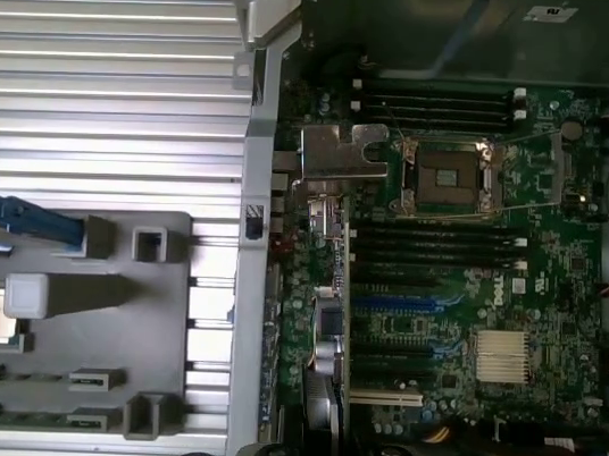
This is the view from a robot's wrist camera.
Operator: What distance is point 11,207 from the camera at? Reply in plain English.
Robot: 28.4 centimetres or so.
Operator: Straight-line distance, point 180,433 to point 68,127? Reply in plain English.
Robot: Estimated: 31.6 centimetres.
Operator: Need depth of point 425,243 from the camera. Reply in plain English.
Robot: Maybe 40.5 centimetres.
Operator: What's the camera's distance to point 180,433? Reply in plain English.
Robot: Roughly 40.1 centimetres.
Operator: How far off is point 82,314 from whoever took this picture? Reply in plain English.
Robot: Looks like 40.7 centimetres.
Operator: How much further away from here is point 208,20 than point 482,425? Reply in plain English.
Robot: Estimated 6.4 centimetres.
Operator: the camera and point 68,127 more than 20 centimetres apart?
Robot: yes
